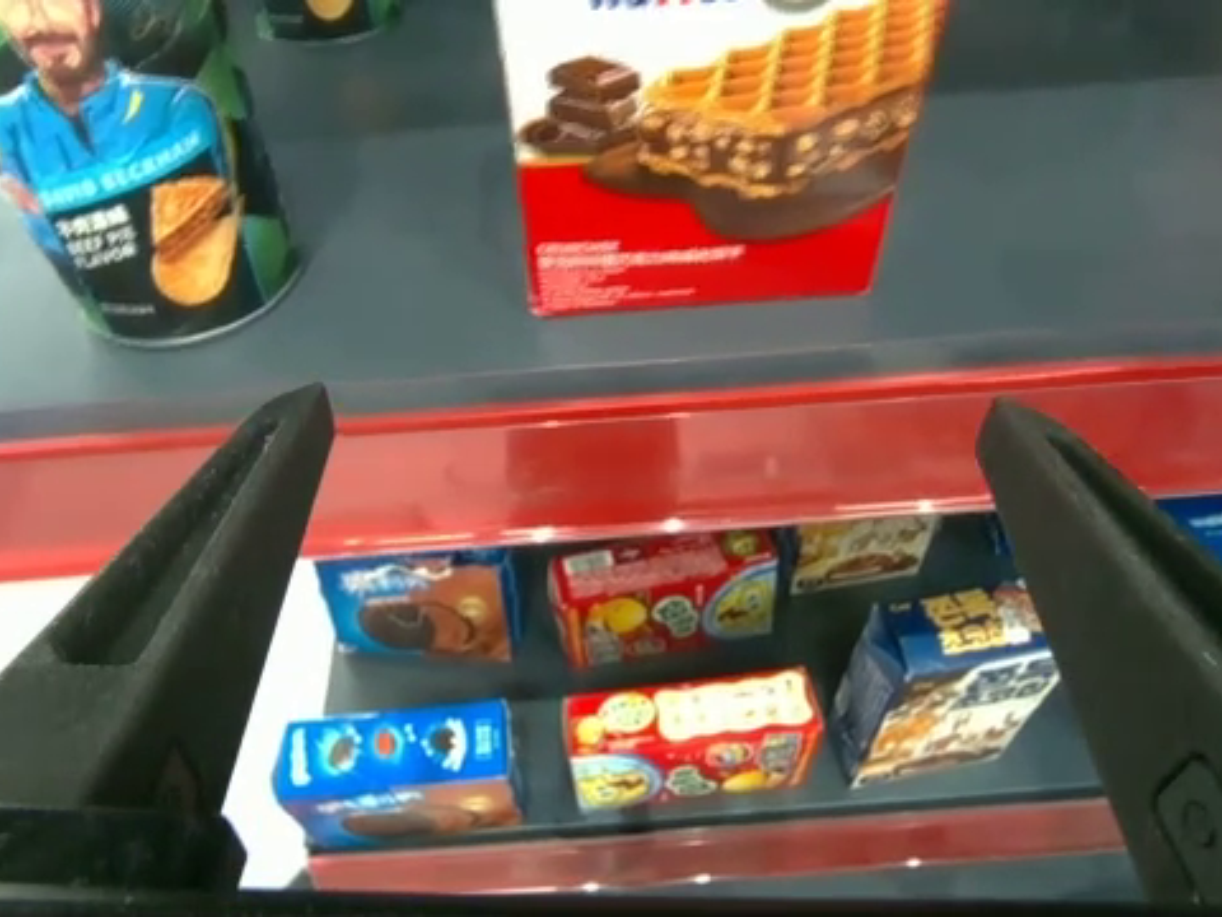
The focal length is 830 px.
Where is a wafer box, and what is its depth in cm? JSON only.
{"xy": [716, 115], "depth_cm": 18.6}
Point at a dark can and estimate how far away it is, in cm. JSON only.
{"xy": [92, 87], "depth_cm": 18.2}
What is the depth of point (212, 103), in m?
0.198
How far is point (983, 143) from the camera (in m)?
0.282
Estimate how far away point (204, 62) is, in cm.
19.3
